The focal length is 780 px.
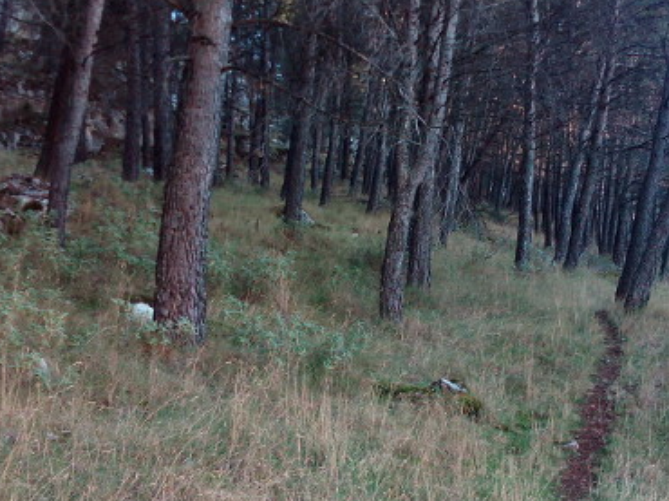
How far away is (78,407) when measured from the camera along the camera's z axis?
247 inches

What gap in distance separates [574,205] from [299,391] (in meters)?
18.2

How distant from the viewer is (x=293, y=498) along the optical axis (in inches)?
199

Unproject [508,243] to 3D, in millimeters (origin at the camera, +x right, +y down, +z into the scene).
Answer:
(6276, -244, 27279)

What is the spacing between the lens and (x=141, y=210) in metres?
14.9

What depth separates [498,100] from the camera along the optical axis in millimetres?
18356

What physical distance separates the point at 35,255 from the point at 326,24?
17.9 ft

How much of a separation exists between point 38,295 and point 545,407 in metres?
5.78

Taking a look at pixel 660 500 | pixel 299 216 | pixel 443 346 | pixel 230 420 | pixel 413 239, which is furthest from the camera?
pixel 299 216

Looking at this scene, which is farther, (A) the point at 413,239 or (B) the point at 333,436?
(A) the point at 413,239

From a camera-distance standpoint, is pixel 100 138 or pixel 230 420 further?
pixel 100 138

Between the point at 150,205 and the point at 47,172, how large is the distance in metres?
1.99

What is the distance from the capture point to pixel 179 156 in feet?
27.7

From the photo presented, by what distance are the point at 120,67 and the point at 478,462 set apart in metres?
17.4

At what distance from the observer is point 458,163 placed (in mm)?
16493

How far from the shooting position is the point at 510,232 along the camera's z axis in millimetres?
32132

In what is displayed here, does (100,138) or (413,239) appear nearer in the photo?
(413,239)

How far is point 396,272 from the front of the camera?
11.9 metres

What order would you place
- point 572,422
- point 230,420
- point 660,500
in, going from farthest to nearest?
point 572,422 > point 230,420 > point 660,500

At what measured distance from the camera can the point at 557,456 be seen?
21.6ft

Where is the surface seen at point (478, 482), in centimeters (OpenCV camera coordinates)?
(109, 174, 571)

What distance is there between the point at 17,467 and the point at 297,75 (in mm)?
13067

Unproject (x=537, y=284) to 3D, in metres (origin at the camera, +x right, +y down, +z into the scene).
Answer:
(4.58, 0.78, 17.02)
